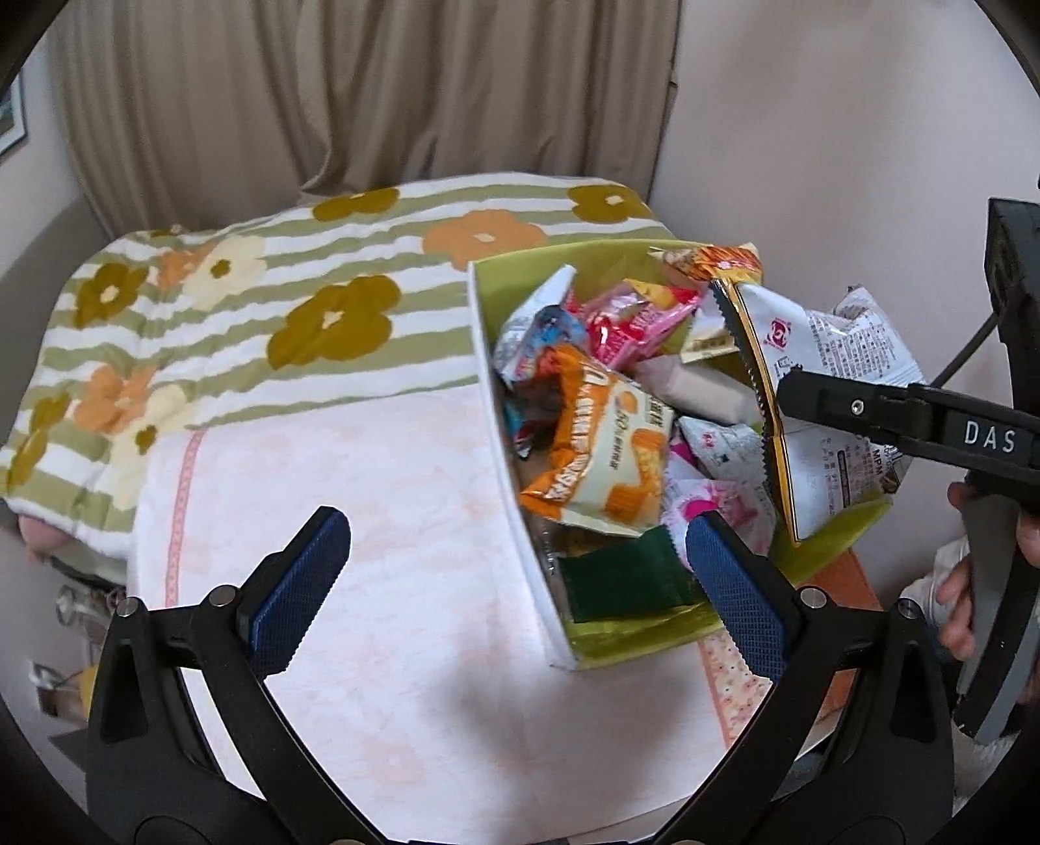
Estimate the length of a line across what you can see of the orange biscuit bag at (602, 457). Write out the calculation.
Physical size ≈ 10.1 cm
Edge pixels: (584, 527), (623, 377)
Size in pixels = √((623 − 584)² + (527 − 377)²) = 155 px
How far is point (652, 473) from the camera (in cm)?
23.8
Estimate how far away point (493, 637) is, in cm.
26.4
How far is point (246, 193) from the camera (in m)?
1.009
